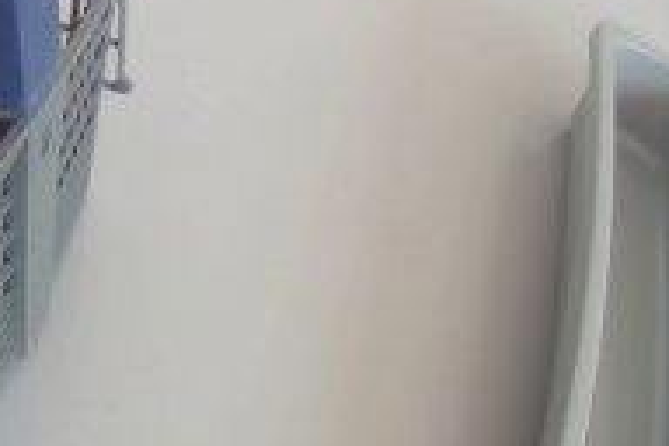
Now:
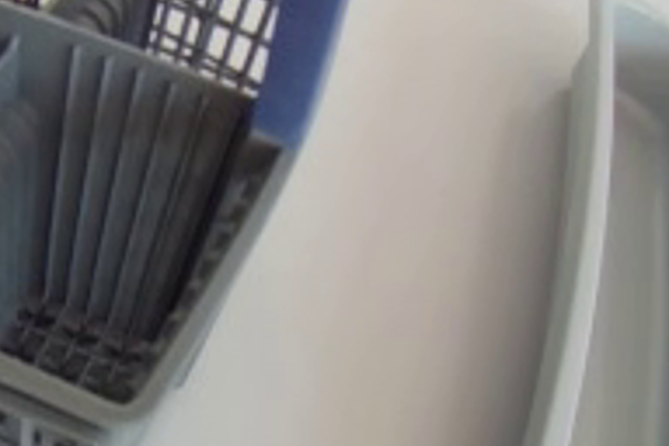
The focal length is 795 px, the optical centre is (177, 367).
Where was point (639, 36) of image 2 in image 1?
[639, 75]
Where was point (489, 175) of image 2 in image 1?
[493, 226]
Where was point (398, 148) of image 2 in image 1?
[403, 202]
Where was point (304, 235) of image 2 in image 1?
[312, 298]
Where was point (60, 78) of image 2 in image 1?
moved
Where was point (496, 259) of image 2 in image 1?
[500, 313]
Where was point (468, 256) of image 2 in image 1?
[473, 311]
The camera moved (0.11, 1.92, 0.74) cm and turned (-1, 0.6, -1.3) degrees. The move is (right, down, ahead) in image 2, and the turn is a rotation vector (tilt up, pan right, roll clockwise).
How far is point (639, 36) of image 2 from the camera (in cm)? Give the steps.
In image 1: (639, 75)
Lens distortion: too large to triangulate
Depth: about 33.4 cm
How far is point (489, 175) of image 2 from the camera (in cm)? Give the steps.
In image 1: (493, 226)
Lens distortion: too large to triangulate
Depth: about 32.6 cm
